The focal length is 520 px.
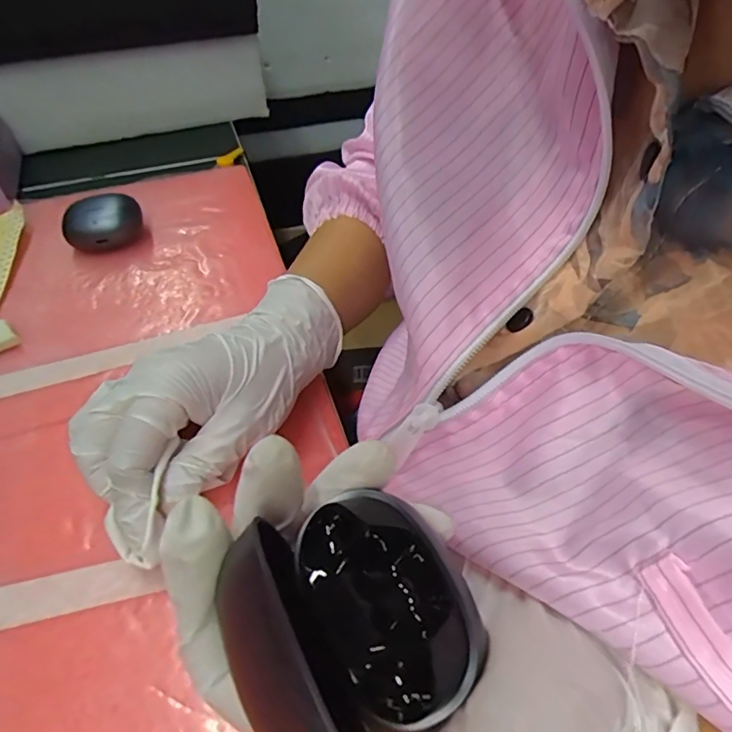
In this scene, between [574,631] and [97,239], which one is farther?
[97,239]

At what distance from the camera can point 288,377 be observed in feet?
0.858

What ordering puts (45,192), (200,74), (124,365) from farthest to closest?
1. (200,74)
2. (45,192)
3. (124,365)

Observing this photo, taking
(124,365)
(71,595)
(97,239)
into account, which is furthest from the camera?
(97,239)

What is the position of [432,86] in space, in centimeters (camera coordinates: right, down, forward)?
(2.6, -10.9, 20.0)

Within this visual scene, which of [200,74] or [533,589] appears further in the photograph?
[200,74]

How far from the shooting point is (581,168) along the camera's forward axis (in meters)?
0.183

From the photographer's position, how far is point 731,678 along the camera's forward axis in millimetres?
109

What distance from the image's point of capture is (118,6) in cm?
78.5

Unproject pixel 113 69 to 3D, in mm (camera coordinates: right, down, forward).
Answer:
(-208, -244, 424)

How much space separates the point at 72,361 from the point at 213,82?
0.356m

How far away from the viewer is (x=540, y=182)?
0.197 m

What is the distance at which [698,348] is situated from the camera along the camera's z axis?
150 mm

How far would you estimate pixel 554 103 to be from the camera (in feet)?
0.628

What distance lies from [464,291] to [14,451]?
0.255 m

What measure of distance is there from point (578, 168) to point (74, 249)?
1.197ft

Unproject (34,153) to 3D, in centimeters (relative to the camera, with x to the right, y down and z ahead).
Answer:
(-32.4, -20.7, 50.3)

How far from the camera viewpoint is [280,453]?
139mm

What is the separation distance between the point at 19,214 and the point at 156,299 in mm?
153

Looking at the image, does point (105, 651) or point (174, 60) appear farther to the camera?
point (174, 60)

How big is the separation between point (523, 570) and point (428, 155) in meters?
0.153

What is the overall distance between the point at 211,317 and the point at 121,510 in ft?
0.531

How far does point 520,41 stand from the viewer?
0.198 m
